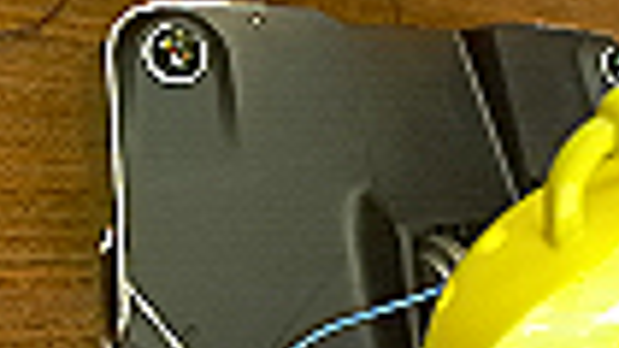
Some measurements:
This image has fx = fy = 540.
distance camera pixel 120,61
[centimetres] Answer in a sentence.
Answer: Seen from the camera, pixel 120,61 lies at a depth of 46.6 cm.
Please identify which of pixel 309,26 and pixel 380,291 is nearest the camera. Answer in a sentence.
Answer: Comparing how far pixel 309,26 and pixel 380,291 are from the camera, the nearer is pixel 380,291.
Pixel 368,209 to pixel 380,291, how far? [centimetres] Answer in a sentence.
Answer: Measured in 3D, the distance from pixel 368,209 to pixel 380,291 is 7.4 cm.
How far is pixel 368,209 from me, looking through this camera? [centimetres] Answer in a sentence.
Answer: Pixel 368,209 sits 48.4 cm from the camera.
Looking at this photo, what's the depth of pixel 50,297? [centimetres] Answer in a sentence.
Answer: The distance between the lens and pixel 50,297 is 52.3 cm.
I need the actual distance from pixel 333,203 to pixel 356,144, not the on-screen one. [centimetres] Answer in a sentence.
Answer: The estimated distance from pixel 356,144 to pixel 333,203 is 6.5 cm.
